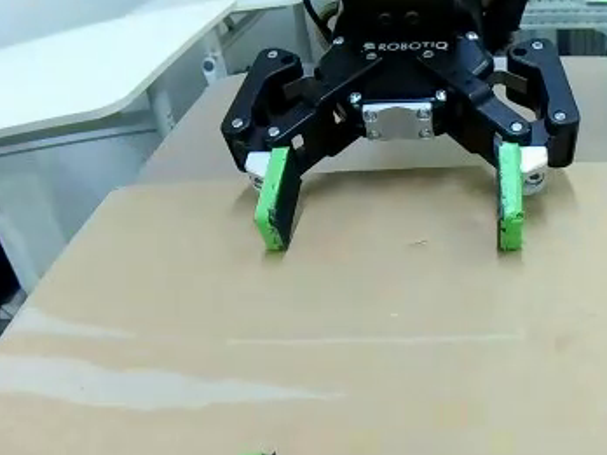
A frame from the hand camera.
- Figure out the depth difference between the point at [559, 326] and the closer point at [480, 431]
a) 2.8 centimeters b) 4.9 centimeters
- a
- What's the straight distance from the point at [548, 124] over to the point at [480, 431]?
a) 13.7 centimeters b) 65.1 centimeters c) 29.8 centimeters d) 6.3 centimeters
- a
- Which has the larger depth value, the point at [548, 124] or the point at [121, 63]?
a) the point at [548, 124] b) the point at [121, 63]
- b
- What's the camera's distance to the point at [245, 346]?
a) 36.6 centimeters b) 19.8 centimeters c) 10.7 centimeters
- b
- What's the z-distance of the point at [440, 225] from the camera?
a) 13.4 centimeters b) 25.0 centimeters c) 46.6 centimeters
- b
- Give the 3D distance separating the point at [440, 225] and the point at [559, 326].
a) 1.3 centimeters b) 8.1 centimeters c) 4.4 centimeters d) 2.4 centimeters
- b
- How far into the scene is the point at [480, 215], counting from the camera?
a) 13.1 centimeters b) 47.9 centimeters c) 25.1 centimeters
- c
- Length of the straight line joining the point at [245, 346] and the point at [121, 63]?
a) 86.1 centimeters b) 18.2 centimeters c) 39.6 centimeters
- a
